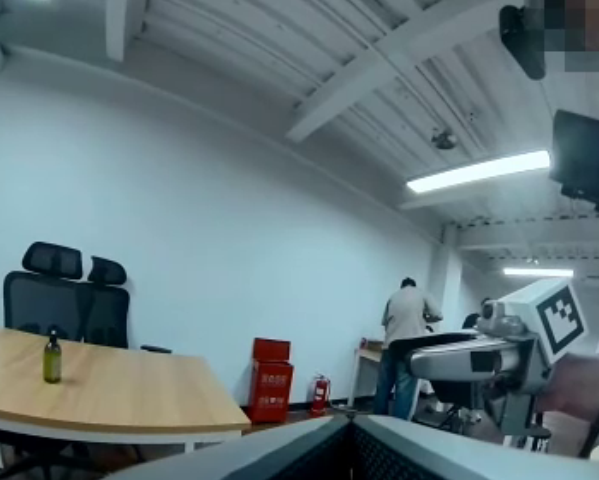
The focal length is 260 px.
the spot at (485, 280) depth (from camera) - 3.512 metres
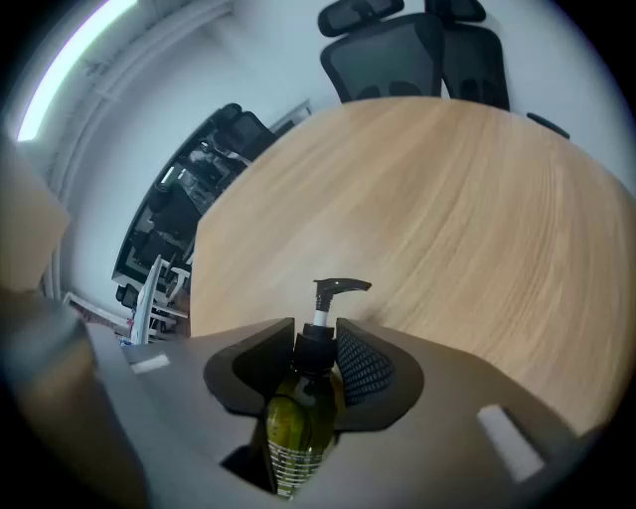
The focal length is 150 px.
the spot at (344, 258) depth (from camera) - 0.143 metres
